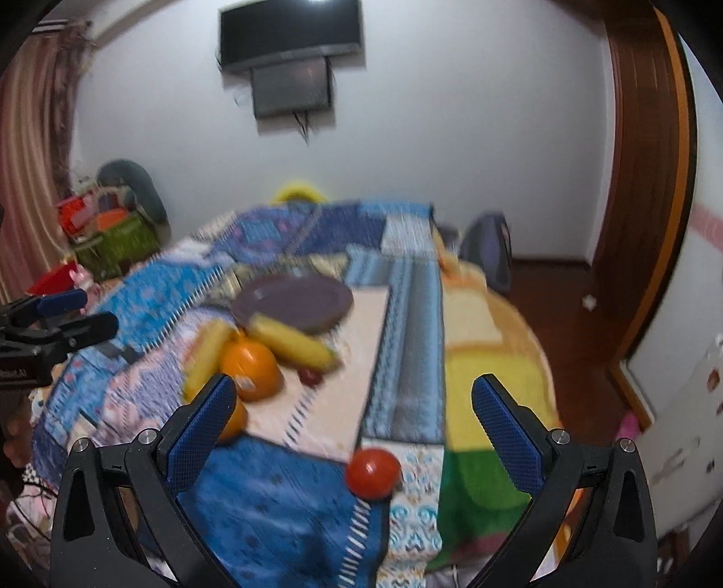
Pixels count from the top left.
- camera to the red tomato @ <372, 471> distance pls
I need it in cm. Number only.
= 19.6
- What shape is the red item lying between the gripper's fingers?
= Round, like a ball.
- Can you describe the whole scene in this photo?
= A gripper with blue pads reaches toward a surface covered in colourful patterned patchwork cloth, with a plate and several fruit-like items on it. Behind it is a pale wall with a dark screen mounted high up. A curtain hangs on the left and a brown door stands on the right.
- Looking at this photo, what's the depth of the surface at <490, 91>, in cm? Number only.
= 106.2
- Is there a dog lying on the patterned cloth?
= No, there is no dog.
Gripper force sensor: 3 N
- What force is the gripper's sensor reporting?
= The gripper's sensor is reporting a force of 3 N.
